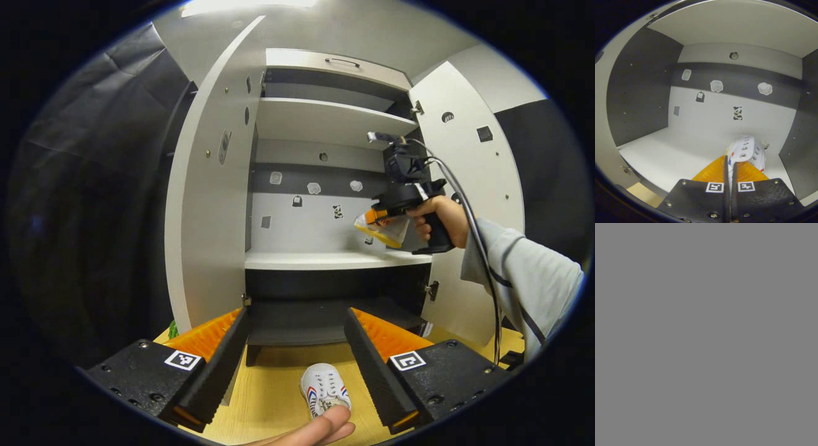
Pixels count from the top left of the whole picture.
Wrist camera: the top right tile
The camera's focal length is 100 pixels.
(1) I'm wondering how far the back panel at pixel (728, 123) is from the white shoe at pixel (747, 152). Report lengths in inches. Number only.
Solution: 8.5
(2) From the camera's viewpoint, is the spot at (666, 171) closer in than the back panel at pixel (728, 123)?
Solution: Yep
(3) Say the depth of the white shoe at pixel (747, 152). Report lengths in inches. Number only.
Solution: 4.8
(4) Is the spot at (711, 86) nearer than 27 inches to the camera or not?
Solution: Yep
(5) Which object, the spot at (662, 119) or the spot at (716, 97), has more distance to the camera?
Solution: spot at (662, 119)
